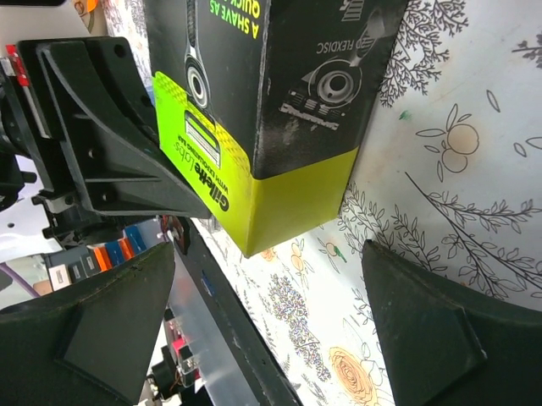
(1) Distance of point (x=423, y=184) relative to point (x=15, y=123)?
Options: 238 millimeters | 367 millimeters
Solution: 238 millimeters
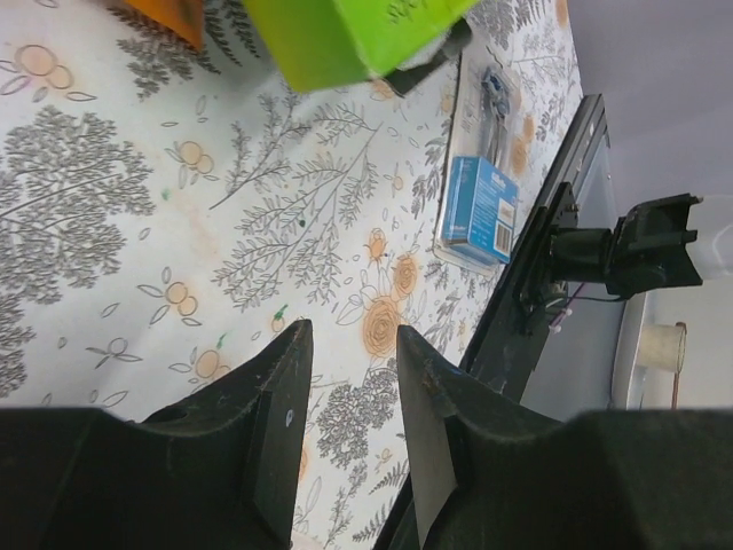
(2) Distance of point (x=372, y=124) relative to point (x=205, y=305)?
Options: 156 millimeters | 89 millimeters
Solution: 156 millimeters
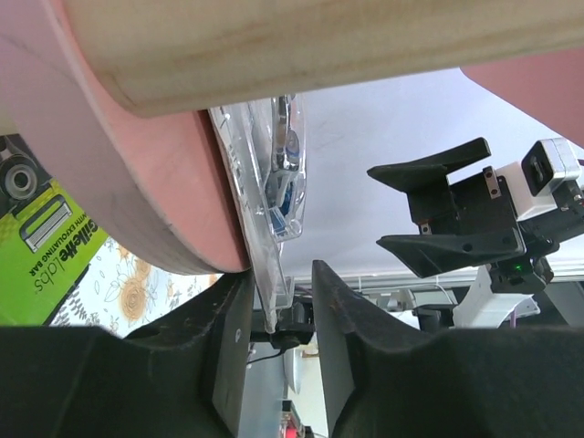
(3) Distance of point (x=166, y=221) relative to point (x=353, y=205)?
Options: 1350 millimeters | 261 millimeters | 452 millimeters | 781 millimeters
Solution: 781 millimeters
